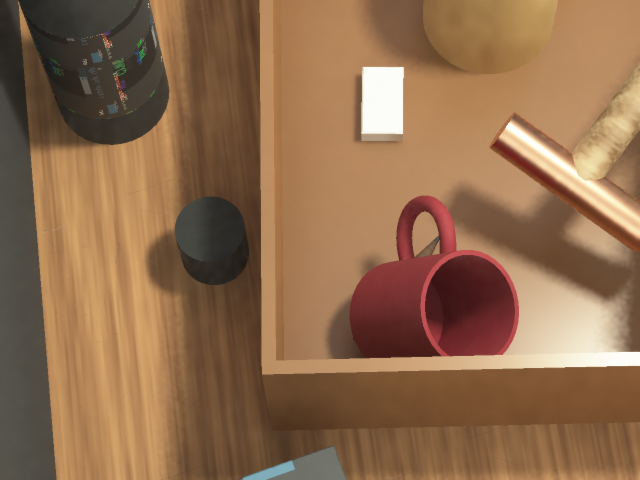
The vector from the surface at (284, 371) to the mug at (453, 300) has a length of 158 mm.
The block at (382, 104) is at a depth of 1147 mm.
The distance separating the cylinder at (212, 240) and the block at (382, 104) is roughly 154 mm.
The surface at (495, 170) sits 1143 mm from the camera.
The surface at (540, 334) has a depth from the camera of 1100 mm.
Measured in 3D, the distance from the surface at (69, 190) to the surface at (453, 27) is 276 mm.
